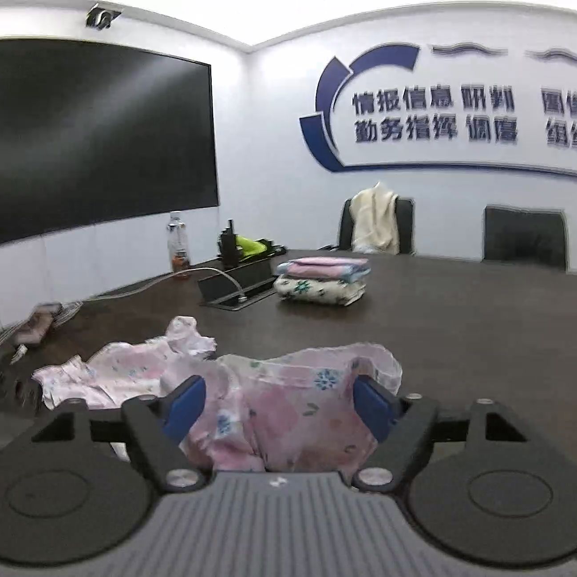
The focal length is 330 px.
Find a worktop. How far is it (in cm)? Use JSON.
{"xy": [503, 333], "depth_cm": 45.0}
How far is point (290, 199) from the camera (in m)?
3.115
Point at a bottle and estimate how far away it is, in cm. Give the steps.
Position in the image: (178, 242)
Edges: (174, 211), (180, 270)
Apparent size = √((180 - 174)² + (270 - 211)²) = 59 px
Real size ≈ 18.6 cm
Distance from the camera = focal length × real size / apparent size = 330 × 18.6 / 59 = 104.0 cm
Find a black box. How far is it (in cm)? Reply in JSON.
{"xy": [237, 284], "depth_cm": 79.1}
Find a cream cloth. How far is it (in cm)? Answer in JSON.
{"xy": [374, 220], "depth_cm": 188.5}
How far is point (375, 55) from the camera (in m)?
2.203
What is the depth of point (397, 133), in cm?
236.1
